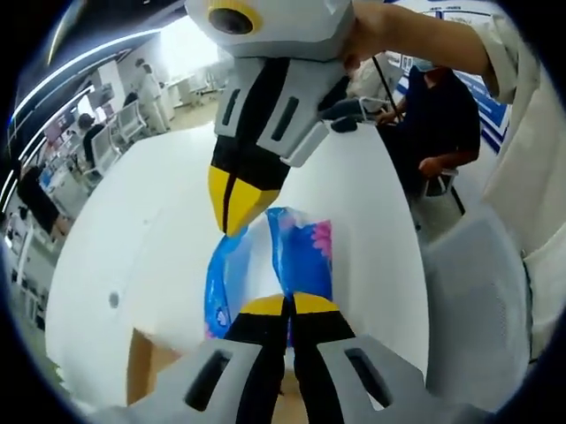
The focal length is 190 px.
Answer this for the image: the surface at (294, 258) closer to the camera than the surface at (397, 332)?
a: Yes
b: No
a
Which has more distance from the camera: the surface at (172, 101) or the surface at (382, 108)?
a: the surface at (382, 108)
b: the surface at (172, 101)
b
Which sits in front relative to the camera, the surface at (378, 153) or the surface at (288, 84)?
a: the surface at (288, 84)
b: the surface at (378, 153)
a
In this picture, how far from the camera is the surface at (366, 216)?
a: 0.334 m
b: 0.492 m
a
